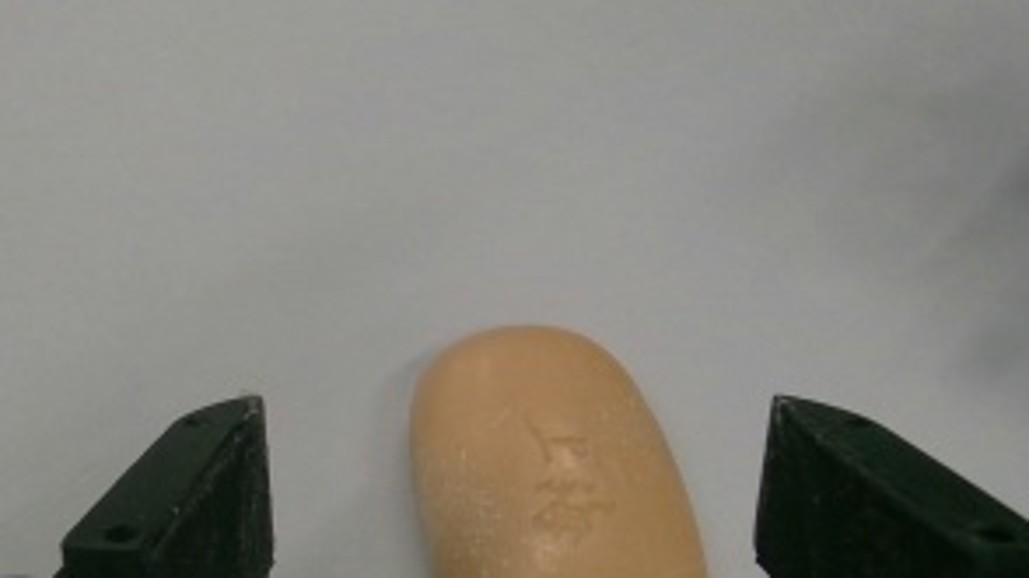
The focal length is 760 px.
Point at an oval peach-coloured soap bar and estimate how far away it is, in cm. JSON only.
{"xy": [558, 516], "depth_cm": 15.1}
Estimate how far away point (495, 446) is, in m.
0.159
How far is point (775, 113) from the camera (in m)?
0.262
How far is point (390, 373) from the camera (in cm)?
19.6
